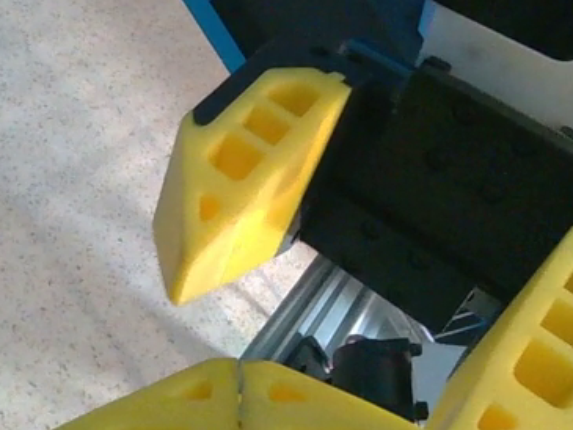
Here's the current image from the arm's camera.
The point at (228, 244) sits 13.2 cm from the camera.
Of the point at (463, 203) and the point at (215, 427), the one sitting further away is the point at (463, 203).
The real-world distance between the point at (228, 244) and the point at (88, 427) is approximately 6.6 cm.
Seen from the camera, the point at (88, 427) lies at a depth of 7.0 cm.
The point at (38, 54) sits 51.0 cm from the camera.
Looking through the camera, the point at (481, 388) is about 11.2 cm away.
